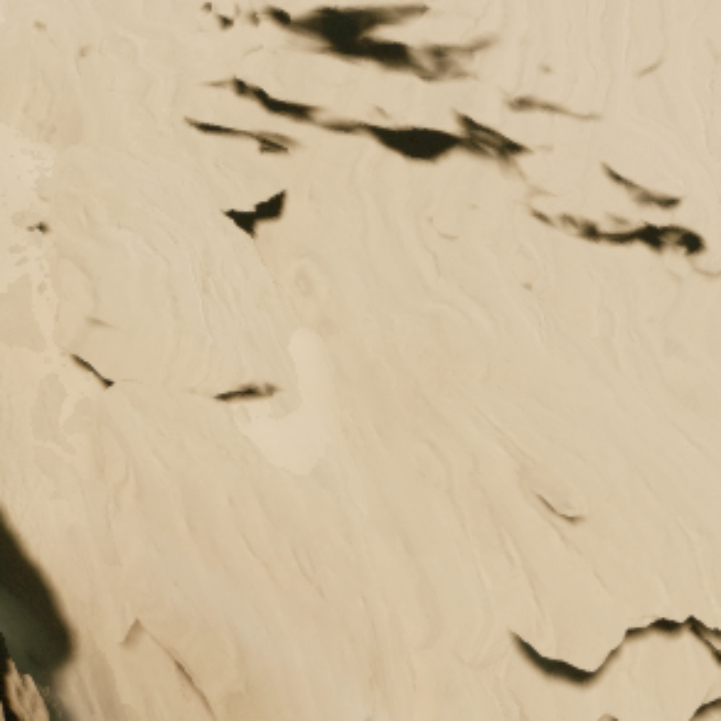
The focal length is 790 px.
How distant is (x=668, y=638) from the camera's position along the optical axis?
33.9m

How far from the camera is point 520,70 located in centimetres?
3466

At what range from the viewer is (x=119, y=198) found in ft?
106

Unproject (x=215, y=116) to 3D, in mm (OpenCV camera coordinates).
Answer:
(-7181, -12087, 37086)

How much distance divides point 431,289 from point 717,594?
619 inches

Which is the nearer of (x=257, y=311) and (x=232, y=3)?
(x=257, y=311)

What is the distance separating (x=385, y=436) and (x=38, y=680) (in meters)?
15.6

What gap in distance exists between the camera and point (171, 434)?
29.0 m

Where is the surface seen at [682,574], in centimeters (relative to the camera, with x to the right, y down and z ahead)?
(1163, 760, 3345)

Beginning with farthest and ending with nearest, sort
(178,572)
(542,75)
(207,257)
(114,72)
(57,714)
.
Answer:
(114,72) > (542,75) > (207,257) > (178,572) > (57,714)

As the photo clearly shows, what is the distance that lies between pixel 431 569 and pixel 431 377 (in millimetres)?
7866

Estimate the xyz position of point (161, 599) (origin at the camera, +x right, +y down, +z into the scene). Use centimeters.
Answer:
(-660, 757, 2625)

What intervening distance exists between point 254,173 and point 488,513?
1809cm

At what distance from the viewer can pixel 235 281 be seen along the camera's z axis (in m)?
32.6

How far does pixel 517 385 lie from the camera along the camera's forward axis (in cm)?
3558

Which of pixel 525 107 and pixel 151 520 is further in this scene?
pixel 525 107

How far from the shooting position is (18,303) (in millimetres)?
30118

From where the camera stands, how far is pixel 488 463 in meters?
33.0

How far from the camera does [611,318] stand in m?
37.6

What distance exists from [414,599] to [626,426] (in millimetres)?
11918

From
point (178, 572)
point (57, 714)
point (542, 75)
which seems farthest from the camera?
point (542, 75)

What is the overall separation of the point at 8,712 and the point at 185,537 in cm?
871

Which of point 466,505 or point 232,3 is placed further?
point 232,3
